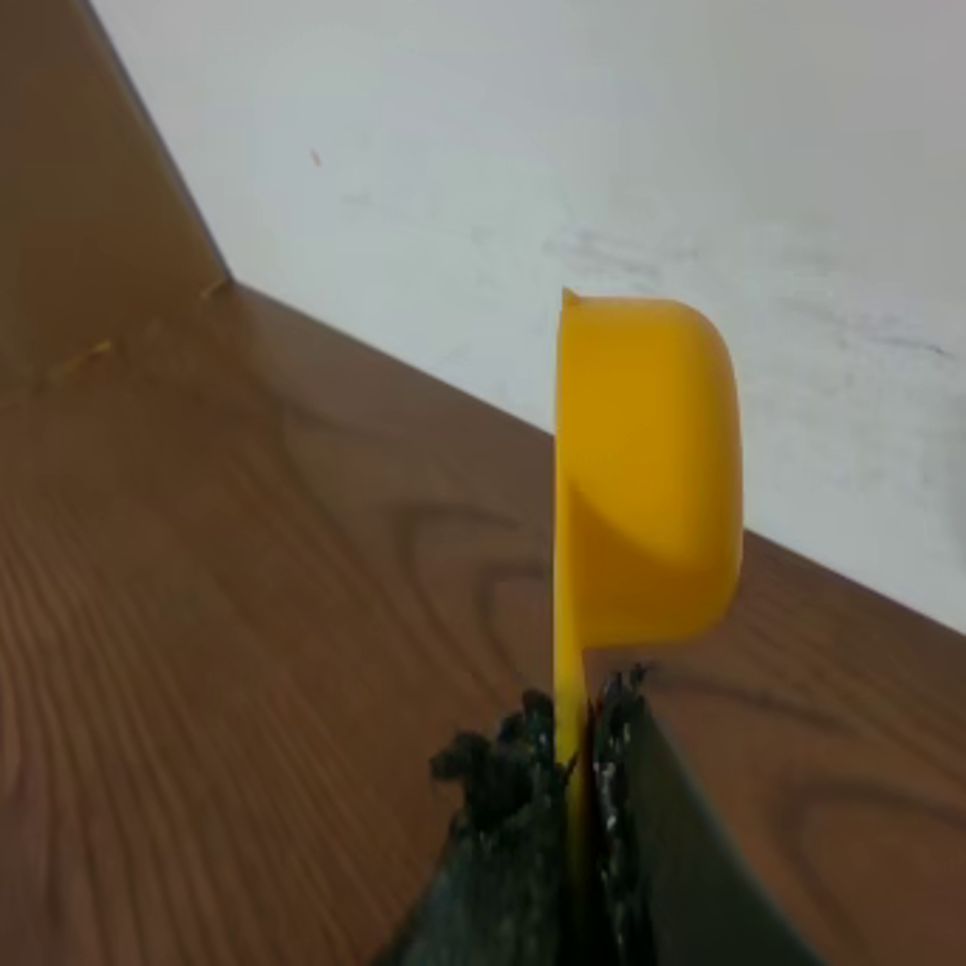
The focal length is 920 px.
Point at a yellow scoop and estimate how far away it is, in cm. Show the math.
Pixel: (648, 391)
Edge pixels: (557, 526), (741, 526)
Apparent size = 741 - 557 = 184 px
Actual size ≈ 2.1 cm
Depth = focal length × actual size / apparent size = 920 × 2.1 / 184 = 10.5 cm
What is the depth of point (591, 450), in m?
0.098
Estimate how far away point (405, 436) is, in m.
0.626
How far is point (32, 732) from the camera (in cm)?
49.2
